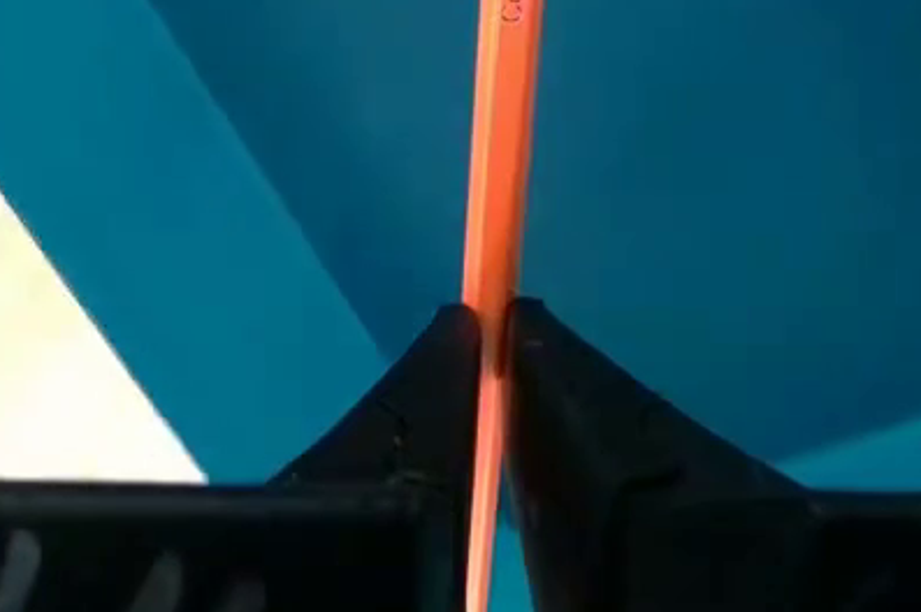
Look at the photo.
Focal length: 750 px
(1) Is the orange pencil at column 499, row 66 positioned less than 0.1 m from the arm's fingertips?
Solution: yes
